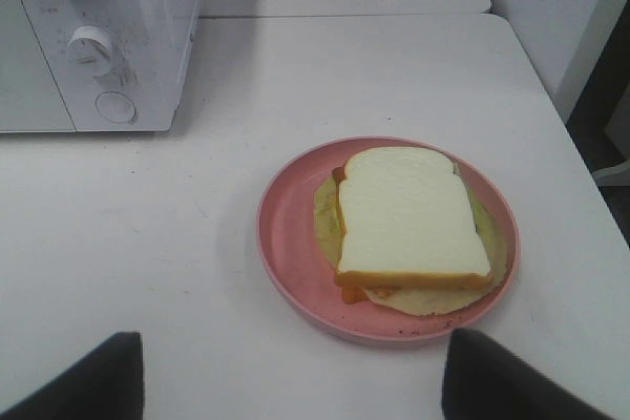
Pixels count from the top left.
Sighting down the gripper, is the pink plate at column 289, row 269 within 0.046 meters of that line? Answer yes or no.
no
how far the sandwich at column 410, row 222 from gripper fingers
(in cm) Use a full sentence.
The straight-line distance between the gripper tips and the sandwich at column 410, row 222 is 29.2 centimeters.
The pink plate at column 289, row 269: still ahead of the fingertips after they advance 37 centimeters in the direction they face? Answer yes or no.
no
